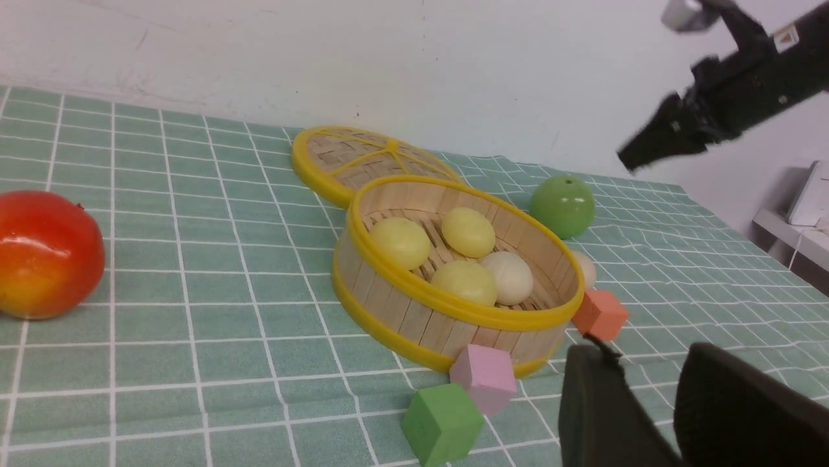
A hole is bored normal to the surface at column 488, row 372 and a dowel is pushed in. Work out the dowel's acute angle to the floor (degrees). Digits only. 79
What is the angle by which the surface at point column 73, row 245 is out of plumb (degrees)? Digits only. 52
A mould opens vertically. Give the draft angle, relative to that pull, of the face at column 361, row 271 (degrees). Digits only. 2
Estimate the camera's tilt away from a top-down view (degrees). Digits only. 63
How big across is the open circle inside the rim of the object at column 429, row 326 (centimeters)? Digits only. 21.6
